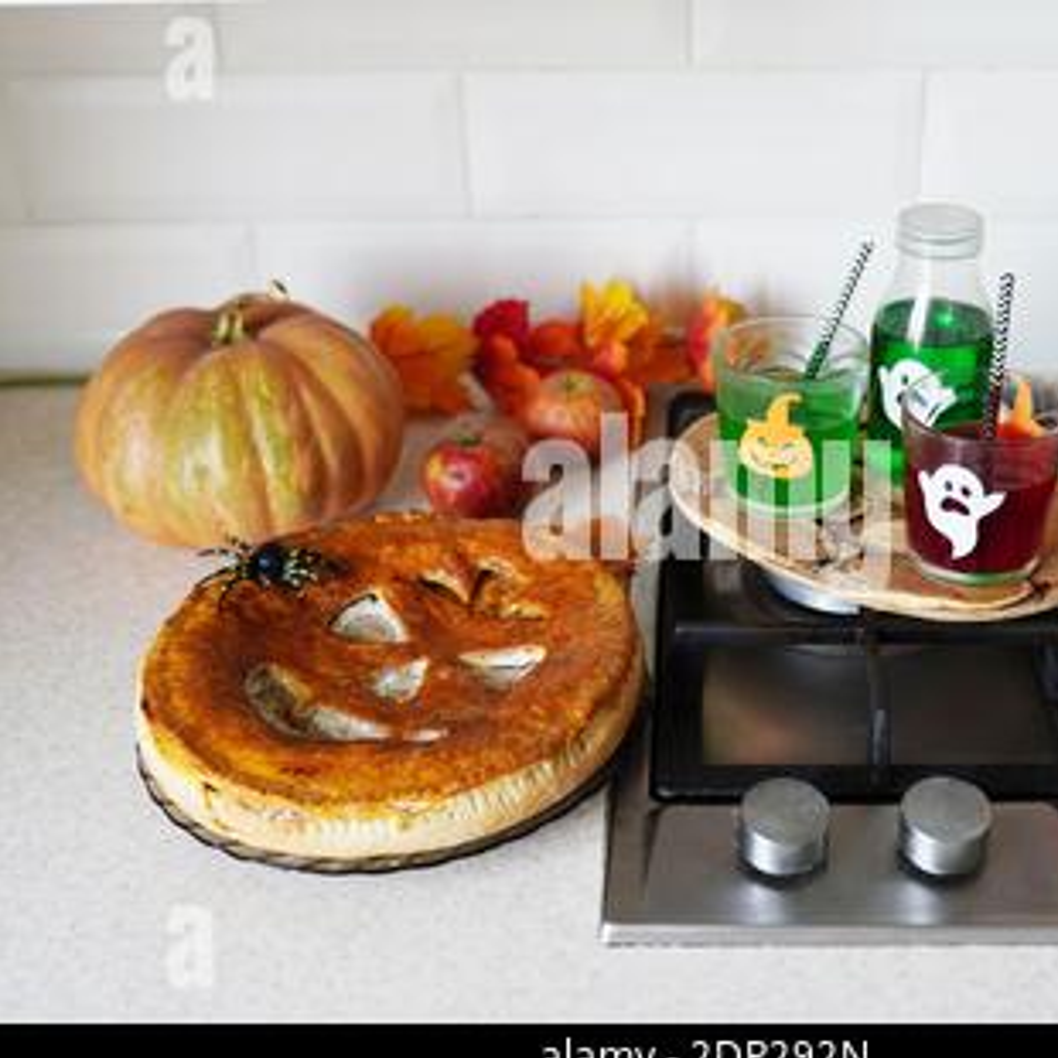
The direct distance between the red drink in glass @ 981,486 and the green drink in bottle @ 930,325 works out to fifteen centimetres.
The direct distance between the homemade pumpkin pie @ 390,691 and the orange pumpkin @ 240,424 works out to twenty-one centimetres.
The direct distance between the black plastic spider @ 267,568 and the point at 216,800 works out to seventeen centimetres.
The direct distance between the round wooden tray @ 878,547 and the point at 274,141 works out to forty-nine centimetres.
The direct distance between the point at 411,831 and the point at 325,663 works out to fourteen centimetres.
